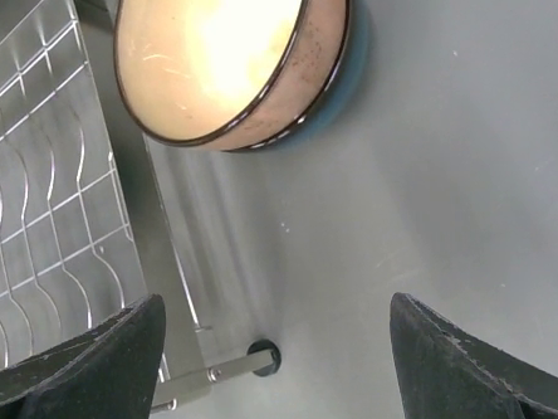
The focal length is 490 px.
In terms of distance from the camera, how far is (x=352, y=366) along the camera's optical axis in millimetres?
287

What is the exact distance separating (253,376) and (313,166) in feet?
0.476

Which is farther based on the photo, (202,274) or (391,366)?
(202,274)

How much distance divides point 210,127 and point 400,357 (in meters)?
0.159

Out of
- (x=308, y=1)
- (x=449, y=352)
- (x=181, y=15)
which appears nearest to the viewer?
(x=449, y=352)

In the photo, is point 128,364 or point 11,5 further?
point 11,5

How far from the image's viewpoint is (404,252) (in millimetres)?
274

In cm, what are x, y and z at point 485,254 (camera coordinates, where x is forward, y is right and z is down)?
(25.0, 10.7, 2.3)

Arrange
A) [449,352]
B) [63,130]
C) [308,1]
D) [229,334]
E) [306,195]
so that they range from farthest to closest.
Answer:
1. [63,130]
2. [229,334]
3. [306,195]
4. [308,1]
5. [449,352]

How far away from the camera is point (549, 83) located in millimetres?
238

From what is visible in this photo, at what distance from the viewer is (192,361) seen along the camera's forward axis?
0.258m

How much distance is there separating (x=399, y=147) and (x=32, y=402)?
9.47 inches

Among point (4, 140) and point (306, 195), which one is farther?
point (4, 140)

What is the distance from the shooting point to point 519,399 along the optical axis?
0.233ft

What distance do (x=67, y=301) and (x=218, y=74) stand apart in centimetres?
27.1

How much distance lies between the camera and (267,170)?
32.6 centimetres

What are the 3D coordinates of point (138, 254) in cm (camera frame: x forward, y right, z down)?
(27.8, -7.9, 2.6)

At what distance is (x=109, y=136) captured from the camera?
29.4 cm

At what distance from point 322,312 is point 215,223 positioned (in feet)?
0.333

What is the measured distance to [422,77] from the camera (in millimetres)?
273

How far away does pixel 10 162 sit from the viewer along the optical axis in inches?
19.36

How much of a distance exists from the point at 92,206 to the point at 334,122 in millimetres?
233

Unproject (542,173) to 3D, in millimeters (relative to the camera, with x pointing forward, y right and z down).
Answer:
(238, 129, -18)
